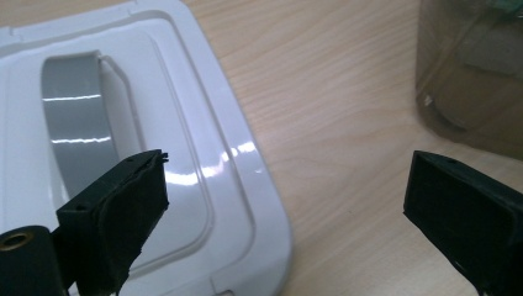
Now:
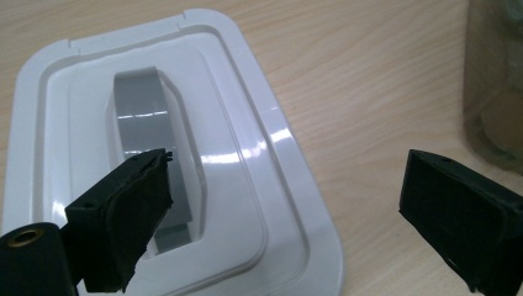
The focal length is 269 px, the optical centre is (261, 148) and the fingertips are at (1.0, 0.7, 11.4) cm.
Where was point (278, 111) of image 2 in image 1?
[229, 93]
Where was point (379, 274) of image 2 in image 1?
[330, 251]
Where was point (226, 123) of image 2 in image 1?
[175, 108]
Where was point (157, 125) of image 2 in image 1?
[90, 109]
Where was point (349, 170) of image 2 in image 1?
[302, 149]
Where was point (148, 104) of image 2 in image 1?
[79, 86]
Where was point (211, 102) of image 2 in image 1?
[160, 87]
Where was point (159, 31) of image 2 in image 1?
[109, 17]
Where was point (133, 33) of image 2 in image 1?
[81, 20]
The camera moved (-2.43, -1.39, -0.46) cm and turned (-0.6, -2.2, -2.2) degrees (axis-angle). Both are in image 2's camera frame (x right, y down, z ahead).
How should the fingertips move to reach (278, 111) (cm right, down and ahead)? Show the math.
Same point in image 1: (229, 93)
Lens distortion: small
With the camera's turn undone = (229, 93) rotated by (0.6, 2.2, 2.2) degrees = (242, 89)
Parallax in x = 242 - 278 = -36 px
Pixels from centre = 242 - 261 = -19 px
Depth = (focal length · move right - pixels from centre · move ahead) / parallax = (269 · (-2.43) - (-19) · (-0.46)) / (-36) = (-653.67 - 8.74) / (-36) = -662.41 / (-36) = 18.4 cm
Right of the camera = (x - centre x) · depth / focal length = (278 - 261) · 18.4 / 269 = 1.2 cm
Down from the camera = (y - centre y) · depth / focal length = (111 - 148) · 18.4 / 269 = -2.5 cm
From the fingertips = (right, down, depth) - fingertips = (1.2, -2.5, 18.4) - (1.0, 0.7, 11.4) = (0.2, -3.2, 7.0) cm
Between the fingers? no
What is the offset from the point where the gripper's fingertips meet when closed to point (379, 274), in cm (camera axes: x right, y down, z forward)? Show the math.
Same point in image 1: (330, 251)
Lens distortion: small
With the camera's turn undone = (330, 251) rotated by (0.6, 2.2, 2.2) degrees = (337, 252)
Parallax in x = 337 - 379 = -42 px
Pixels from centre = 337 - 261 = 76 px
Depth = (focal length · move right - pixels from centre · move ahead) / parallax = (269 · (-2.43) - 76 · (-0.46)) / (-42) = (-653.67 - (-34.96)) / (-42) = -618.71 / (-42) = 14.7 cm
Right of the camera = (x - centre x) · depth / focal length = (379 - 261) · 14.7 / 269 = 6.4 cm
Down from the camera = (y - centre y) · depth / focal length = (274 - 148) · 14.7 / 269 = 6.9 cm
From the fingertips = (right, down, depth) - fingertips = (6.4, 6.9, 14.7) - (1.0, 0.7, 11.4) = (5.4, 6.2, 3.3) cm
Between the fingers? no
